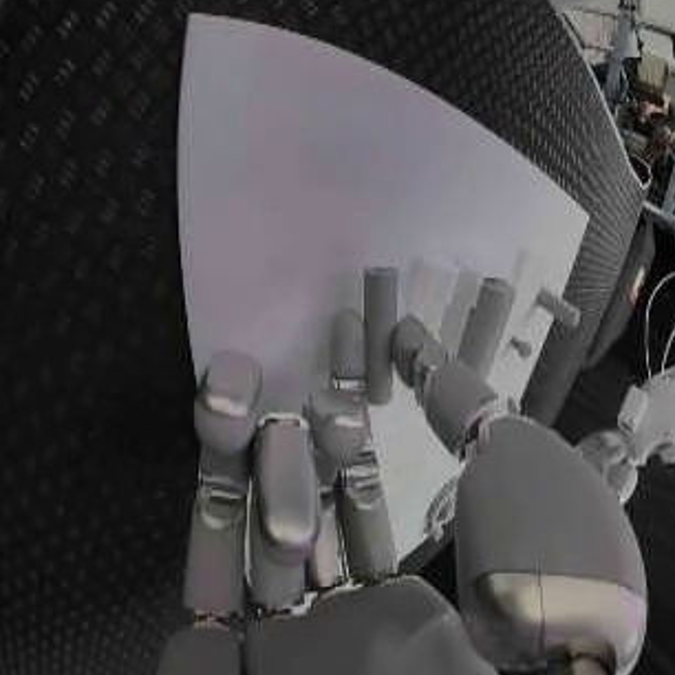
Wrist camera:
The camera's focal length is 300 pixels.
The range from the camera to the short grey bar seen at (380,298) is 0.128 metres.
Of the spot at (248,345) and the spot at (177,287), the one in front from the camera's view is the spot at (177,287).
From the viewpoint of this photo, the board seen at (296,146) is 0.105 metres away.
For the spot at (210,137) versus the spot at (334,301), the deeper object is the spot at (334,301).
The difference in camera distance, the spot at (418,493) minus the spot at (481,89), is 0.141 metres.
The depth of the spot at (519,140) is 0.163 metres.
The distance separating the spot at (177,287) and the short grey bar seen at (380,298) is roughly 0.082 metres.
